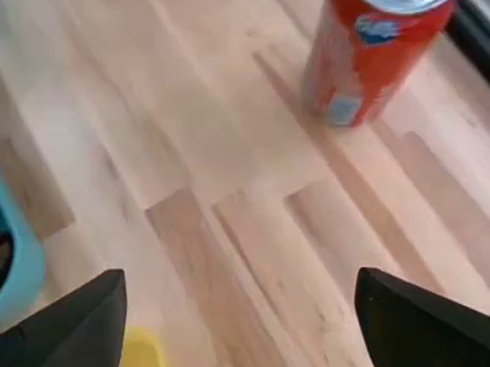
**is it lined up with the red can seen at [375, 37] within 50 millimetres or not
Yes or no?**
No

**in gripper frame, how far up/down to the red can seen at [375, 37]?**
Up by 61 millimetres

